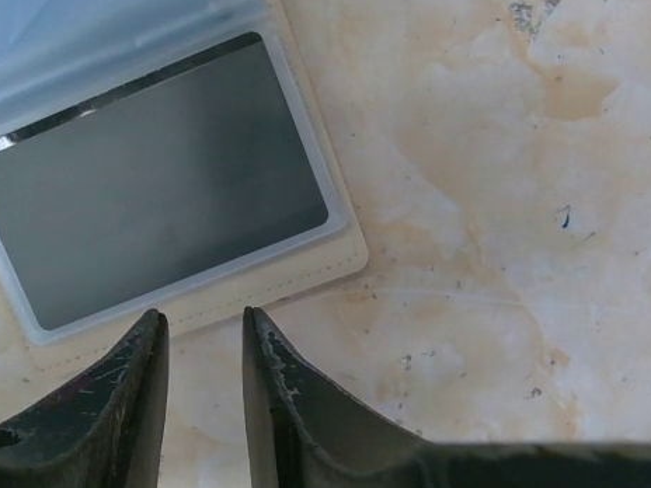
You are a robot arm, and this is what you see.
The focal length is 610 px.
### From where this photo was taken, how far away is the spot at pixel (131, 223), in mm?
~159mm

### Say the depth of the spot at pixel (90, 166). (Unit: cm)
~15.5cm

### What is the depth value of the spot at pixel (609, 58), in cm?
~18.0cm

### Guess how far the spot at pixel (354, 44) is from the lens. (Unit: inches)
~6.6in

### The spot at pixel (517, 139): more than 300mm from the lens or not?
No

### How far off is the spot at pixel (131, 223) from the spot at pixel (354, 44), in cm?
~7.8cm

